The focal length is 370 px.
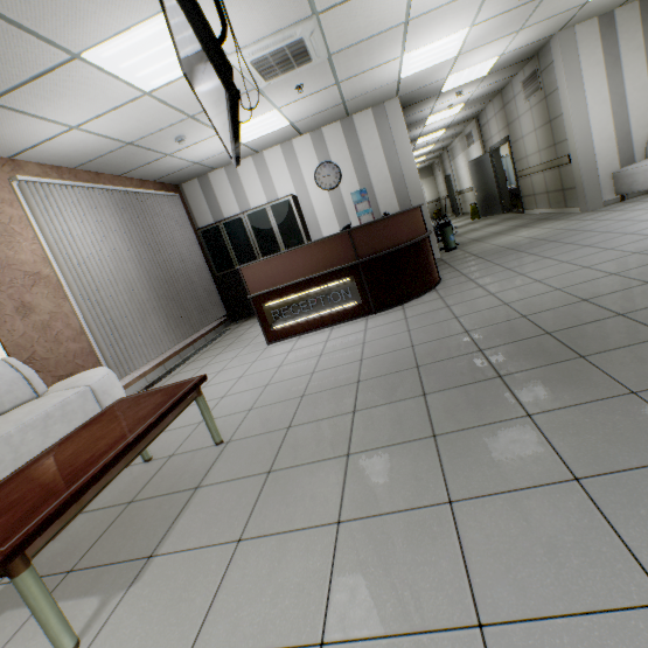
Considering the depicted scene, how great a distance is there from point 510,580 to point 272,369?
10.8 ft

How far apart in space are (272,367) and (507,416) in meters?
2.83

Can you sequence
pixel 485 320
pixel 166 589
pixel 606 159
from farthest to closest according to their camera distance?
1. pixel 606 159
2. pixel 485 320
3. pixel 166 589

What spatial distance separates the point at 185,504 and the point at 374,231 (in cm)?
376

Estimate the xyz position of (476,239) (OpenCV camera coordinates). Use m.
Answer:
(3.61, -1.99, 8.68)

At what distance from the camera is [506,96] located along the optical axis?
31.4 feet

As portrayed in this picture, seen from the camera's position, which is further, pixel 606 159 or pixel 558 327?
pixel 606 159

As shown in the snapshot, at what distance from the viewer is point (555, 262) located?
459 cm

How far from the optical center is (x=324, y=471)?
6.87ft

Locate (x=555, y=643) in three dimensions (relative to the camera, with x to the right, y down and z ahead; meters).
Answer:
(0.62, 0.86, 1.00)

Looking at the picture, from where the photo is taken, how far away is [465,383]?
248cm

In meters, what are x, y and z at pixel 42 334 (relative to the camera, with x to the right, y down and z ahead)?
(-3.25, 0.12, 4.42)

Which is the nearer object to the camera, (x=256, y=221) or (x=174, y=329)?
(x=174, y=329)

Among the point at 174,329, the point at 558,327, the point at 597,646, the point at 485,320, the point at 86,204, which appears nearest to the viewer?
the point at 597,646

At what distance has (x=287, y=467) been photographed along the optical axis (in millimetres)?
2251

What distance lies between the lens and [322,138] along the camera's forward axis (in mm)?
7701

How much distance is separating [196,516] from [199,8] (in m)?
2.75

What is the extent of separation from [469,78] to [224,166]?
18.0ft

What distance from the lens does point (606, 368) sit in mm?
2097

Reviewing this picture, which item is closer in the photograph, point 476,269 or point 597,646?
point 597,646

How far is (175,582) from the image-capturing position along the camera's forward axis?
1690 millimetres

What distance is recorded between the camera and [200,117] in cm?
522

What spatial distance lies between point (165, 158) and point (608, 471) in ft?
23.3
